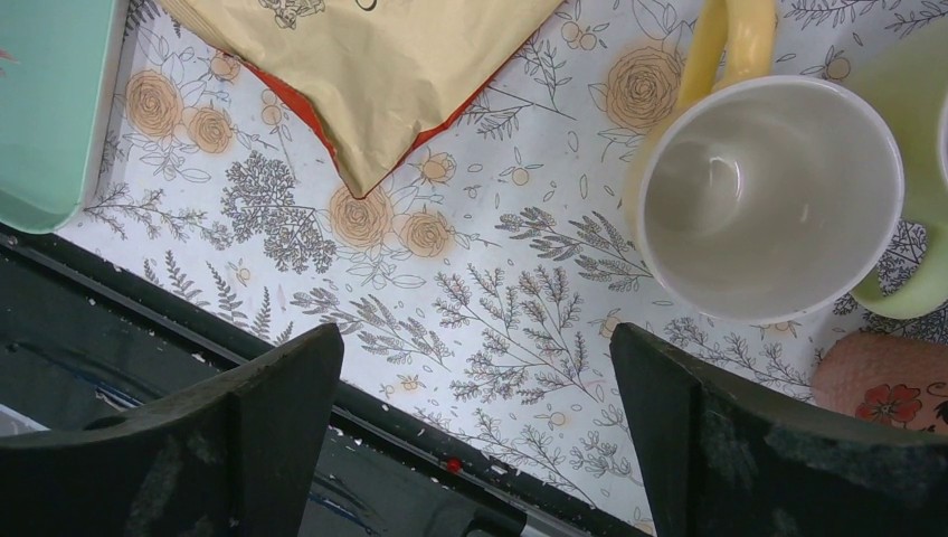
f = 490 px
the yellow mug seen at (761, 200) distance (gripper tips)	167 millimeters.
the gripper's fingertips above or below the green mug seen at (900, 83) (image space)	Below.
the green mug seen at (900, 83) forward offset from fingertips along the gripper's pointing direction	74 millimeters.
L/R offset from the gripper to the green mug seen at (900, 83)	Right by 146 millimeters.
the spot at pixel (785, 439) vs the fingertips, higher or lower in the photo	Lower.
